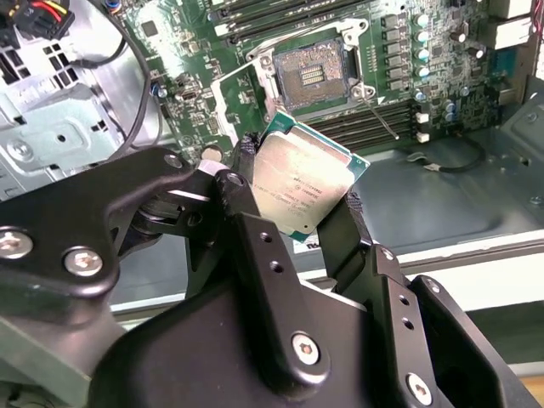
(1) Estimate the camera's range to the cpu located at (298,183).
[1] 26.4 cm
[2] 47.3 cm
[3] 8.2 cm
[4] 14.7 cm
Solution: 4
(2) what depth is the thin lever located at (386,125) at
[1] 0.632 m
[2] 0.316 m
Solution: 2
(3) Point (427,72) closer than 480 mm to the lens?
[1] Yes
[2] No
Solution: 1
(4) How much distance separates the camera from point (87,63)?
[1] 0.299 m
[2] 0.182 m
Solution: 1
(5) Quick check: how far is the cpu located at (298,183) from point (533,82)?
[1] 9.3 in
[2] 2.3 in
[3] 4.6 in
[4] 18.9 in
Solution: 1
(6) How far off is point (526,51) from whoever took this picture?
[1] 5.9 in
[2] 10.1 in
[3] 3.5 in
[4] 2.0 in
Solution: 2
